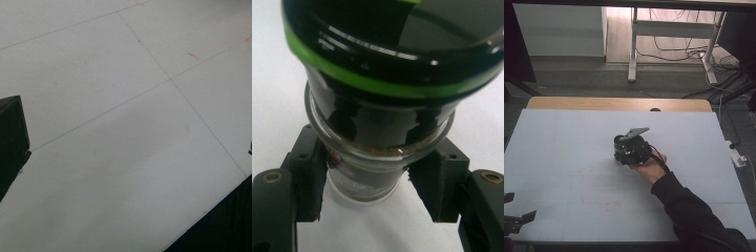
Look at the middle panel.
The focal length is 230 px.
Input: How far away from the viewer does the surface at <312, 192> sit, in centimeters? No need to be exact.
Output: 7 cm
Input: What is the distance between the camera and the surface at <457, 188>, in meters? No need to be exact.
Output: 0.08 m
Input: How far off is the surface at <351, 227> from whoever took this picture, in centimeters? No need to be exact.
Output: 12 cm
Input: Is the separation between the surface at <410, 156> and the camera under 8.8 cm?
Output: Yes
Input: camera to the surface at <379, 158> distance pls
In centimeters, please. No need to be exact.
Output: 6 cm
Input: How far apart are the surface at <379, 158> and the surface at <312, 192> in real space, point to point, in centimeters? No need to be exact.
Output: 3 cm
